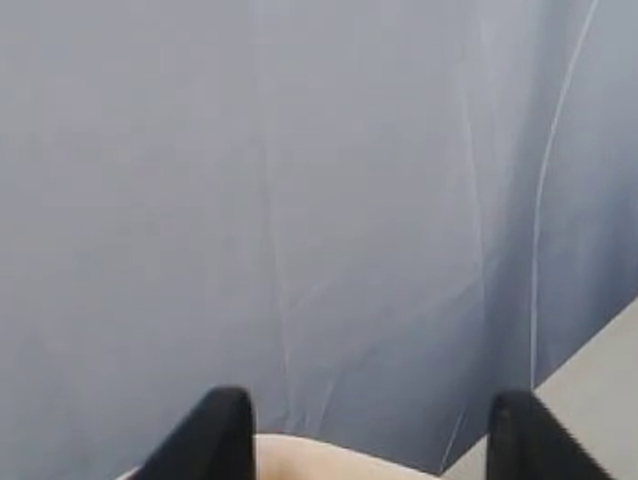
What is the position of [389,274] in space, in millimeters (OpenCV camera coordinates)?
(51, 25, 656)

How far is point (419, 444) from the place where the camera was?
2.400ft

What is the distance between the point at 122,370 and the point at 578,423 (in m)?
0.292

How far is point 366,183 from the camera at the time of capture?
61.2 centimetres

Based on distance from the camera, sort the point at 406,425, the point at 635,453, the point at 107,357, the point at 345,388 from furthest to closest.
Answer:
the point at 406,425 > the point at 345,388 > the point at 635,453 > the point at 107,357

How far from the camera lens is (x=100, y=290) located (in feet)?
1.587

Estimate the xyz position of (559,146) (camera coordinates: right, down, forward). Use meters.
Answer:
(0.214, -0.083, 0.795)

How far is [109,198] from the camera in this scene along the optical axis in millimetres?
470

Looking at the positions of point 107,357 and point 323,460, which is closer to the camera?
point 323,460

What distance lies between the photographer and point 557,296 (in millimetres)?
850

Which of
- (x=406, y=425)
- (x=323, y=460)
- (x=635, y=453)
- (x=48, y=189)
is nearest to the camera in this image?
(x=323, y=460)

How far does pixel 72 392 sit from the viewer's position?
491mm

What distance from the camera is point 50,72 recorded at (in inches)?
16.87

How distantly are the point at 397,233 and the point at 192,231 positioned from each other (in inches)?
7.29

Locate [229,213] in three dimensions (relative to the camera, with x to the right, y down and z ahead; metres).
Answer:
(-0.052, -0.016, 0.531)

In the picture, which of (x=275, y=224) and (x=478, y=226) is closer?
(x=275, y=224)

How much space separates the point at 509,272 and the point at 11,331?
450 mm

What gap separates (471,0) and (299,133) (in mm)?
188

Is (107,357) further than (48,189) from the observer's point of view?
Yes

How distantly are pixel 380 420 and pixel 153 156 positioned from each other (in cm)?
30.3

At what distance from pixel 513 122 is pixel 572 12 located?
115mm

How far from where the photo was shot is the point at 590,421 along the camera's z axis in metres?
0.591

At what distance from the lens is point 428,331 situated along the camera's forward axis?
0.707 meters
